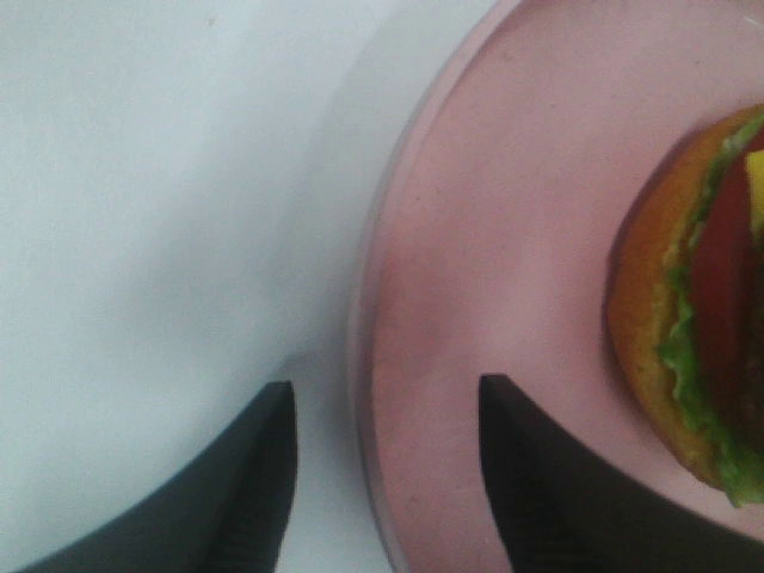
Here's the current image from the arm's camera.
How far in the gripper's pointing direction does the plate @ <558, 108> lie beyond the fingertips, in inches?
Counting only the direction the gripper points, the plate @ <558, 108> is ahead of the jaw tips by 2.4 inches.
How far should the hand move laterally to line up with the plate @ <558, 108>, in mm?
In the left-right direction, the plate @ <558, 108> is displaced from the claw by 48 millimetres right.
